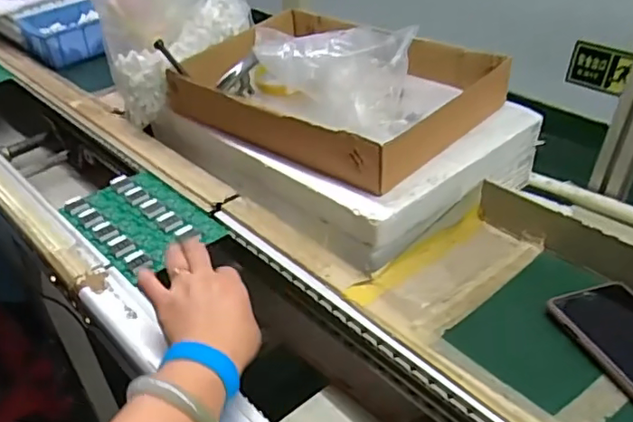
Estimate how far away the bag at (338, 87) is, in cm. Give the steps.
Edges: (253, 48), (409, 47)
Actual size ≈ 18.2 cm
Size in the image = √((409 − 253)² + (48 − 47)²) = 156 px
Focal length ≈ 570 px
Distance = focal length × actual size / size in the image = 570 × 18.2 / 156 = 66.5 cm
